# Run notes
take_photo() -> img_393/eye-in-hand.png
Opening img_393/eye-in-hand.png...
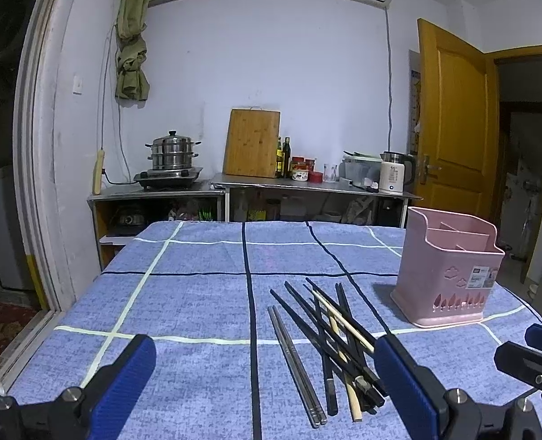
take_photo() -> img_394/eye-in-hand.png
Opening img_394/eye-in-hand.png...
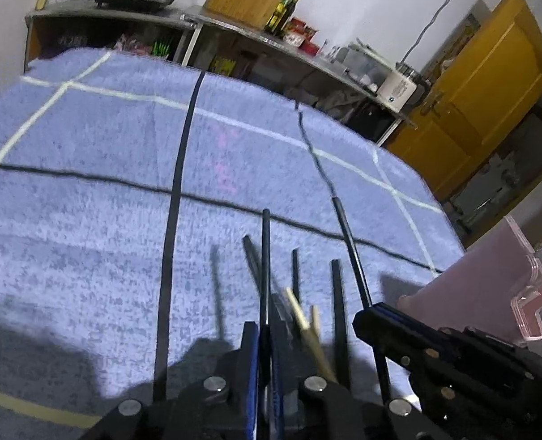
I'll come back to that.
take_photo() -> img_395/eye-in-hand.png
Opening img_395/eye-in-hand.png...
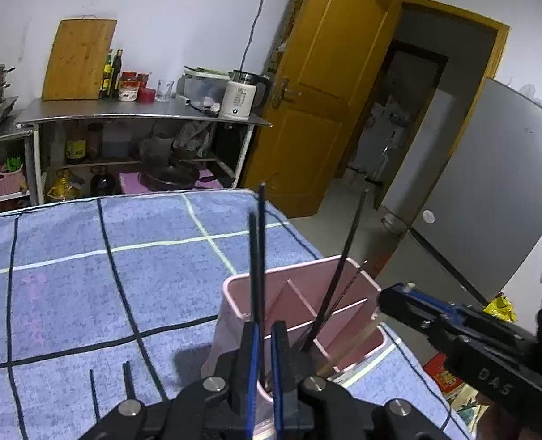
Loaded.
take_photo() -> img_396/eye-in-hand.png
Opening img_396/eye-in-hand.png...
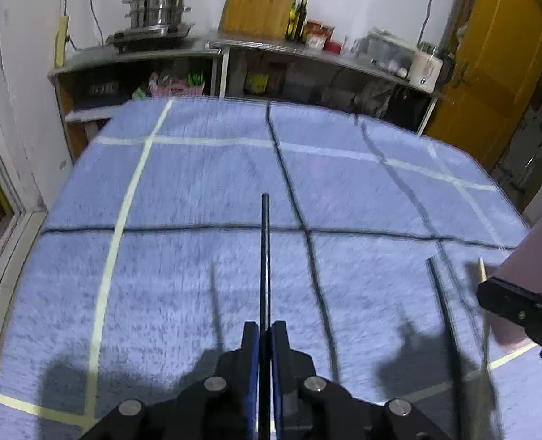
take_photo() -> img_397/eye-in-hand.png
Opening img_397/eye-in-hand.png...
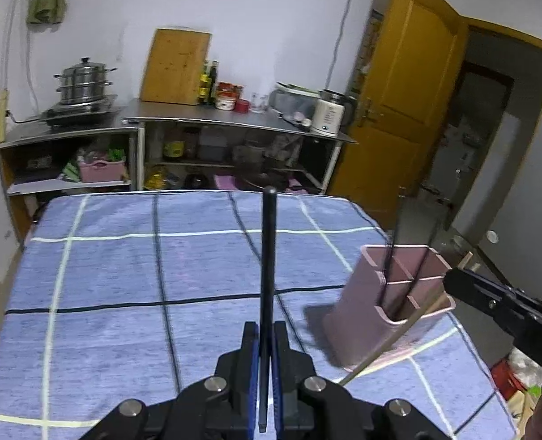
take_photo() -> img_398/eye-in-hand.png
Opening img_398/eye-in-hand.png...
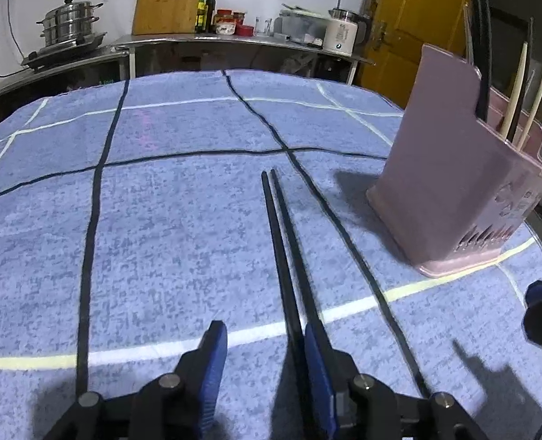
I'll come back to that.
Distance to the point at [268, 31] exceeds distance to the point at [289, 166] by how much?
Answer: About 1.01 m.
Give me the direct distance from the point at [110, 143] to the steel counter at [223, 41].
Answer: About 0.93 m.
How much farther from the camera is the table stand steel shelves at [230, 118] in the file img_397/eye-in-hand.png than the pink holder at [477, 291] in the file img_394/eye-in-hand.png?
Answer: 1.07 m.
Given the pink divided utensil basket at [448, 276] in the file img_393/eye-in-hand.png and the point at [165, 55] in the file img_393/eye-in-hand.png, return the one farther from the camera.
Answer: The point at [165, 55] in the file img_393/eye-in-hand.png.
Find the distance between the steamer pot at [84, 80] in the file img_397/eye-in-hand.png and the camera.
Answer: About 0.91 m.
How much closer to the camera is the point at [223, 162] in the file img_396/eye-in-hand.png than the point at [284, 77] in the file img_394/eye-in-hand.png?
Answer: 1.05 m.
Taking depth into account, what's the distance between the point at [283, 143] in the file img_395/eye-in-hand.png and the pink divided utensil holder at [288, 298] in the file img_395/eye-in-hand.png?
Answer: About 1.49 m.
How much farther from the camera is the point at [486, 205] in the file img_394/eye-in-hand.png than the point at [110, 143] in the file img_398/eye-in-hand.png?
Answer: 2.82 m.
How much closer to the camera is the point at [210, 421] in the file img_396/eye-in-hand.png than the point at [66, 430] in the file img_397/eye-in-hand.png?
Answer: 0.10 m.
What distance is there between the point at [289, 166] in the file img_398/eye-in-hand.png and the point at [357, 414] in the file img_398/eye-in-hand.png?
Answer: About 0.20 m.
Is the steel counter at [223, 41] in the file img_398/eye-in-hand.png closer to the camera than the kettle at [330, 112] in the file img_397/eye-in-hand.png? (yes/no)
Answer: Yes.
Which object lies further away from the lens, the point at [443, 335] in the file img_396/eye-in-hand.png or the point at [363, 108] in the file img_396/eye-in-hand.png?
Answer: The point at [363, 108] in the file img_396/eye-in-hand.png.
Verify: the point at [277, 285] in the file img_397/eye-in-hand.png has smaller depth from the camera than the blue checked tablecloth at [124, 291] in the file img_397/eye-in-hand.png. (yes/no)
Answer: No.
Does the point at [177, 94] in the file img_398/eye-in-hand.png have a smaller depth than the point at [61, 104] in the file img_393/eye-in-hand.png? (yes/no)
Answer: Yes.
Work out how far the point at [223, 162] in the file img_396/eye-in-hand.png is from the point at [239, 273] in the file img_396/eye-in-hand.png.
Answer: About 0.15 m.
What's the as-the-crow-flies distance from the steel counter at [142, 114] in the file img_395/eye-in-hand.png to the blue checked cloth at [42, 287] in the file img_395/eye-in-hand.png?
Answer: About 0.93 m.
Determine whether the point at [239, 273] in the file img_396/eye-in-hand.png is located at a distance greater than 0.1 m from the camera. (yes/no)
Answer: Yes.
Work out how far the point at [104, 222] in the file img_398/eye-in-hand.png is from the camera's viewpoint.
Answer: About 0.16 m.
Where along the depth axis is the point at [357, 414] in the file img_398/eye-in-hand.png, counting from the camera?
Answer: About 0.06 m.
